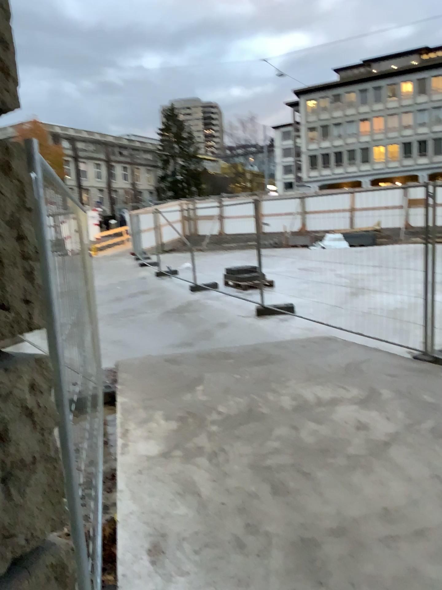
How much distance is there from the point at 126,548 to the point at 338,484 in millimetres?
1178

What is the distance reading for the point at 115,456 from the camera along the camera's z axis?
3297 millimetres

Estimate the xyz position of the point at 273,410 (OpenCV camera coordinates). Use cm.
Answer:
(43, 97, 390)

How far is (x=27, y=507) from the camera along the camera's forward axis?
45.7 inches

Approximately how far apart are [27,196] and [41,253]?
0.59 feet

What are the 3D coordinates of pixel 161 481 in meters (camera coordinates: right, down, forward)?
(-0.34, 1.12, 2.84)

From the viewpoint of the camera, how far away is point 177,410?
407 cm

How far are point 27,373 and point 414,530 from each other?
1949mm

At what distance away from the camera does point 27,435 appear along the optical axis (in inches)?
45.2

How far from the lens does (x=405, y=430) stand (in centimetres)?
334

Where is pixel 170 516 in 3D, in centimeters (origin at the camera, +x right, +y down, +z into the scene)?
(-25, 115, 246)

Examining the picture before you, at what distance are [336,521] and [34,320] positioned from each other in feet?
6.14

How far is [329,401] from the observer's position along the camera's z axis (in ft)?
13.2

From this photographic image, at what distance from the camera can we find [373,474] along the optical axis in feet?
9.09

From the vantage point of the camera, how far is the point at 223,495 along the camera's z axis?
262 cm

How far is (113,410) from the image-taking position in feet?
14.0

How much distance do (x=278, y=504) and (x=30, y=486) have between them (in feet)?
5.45
